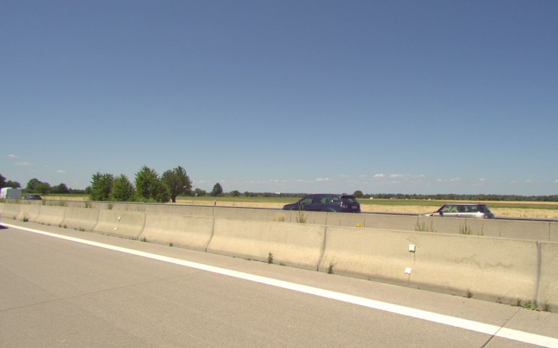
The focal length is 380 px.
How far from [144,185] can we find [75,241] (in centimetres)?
5037

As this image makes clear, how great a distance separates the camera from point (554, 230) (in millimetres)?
6401

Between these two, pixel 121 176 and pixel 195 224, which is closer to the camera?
pixel 195 224

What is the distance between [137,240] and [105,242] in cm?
103

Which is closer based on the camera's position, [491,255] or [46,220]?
[491,255]

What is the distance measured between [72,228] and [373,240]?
44.1ft

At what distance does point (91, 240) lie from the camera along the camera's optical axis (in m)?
12.2

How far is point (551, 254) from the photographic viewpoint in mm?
4594

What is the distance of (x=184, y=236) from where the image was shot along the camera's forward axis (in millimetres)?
10328

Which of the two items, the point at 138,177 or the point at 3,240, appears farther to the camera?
the point at 138,177

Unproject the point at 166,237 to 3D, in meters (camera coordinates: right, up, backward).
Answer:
(-3.13, -1.72, -10.88)

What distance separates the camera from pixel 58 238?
1277 centimetres

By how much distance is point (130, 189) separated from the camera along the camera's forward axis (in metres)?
68.8

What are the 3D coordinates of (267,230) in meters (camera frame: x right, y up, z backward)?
(-0.23, -1.19, -8.18)

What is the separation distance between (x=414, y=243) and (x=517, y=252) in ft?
4.77

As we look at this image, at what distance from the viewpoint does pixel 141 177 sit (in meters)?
60.6

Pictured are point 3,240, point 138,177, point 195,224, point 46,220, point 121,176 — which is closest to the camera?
point 195,224

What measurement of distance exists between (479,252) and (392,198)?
11307mm

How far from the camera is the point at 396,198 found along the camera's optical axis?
655 inches

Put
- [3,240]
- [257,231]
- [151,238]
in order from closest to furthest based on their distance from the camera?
[257,231]
[151,238]
[3,240]

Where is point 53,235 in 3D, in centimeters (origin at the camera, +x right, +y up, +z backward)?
(-795, -212, -1402)

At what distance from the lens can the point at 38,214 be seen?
762 inches

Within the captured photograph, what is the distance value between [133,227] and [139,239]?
2.75ft
